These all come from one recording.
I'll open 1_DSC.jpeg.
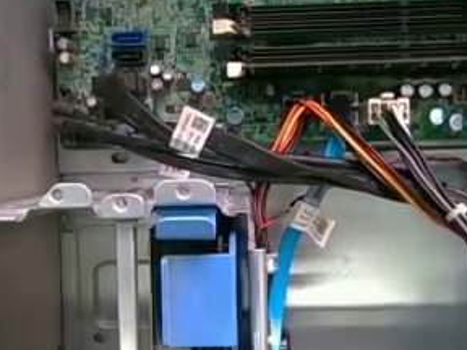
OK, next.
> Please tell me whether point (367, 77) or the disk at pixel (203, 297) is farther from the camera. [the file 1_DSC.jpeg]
point (367, 77)
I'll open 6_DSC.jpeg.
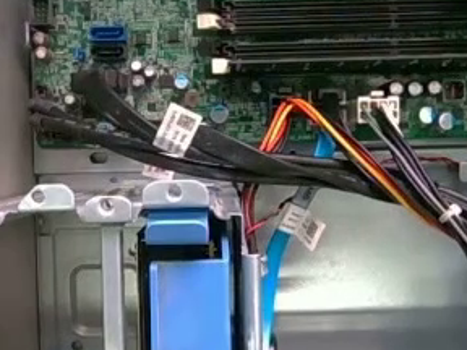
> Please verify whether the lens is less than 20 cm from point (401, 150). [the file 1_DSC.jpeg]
nope
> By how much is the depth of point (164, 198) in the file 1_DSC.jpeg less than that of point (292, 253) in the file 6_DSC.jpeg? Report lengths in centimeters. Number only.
14.9
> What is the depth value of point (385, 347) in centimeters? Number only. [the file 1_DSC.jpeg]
33.9
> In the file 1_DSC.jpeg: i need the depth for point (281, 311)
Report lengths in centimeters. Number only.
27.9
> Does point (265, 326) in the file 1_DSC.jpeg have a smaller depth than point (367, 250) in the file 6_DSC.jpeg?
yep
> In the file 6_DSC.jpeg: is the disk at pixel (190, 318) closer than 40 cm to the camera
yep
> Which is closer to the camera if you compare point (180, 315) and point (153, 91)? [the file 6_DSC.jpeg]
point (180, 315)
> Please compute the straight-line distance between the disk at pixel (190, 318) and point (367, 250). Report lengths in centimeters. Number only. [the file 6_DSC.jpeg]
17.8
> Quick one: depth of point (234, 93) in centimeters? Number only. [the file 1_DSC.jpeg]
31.8
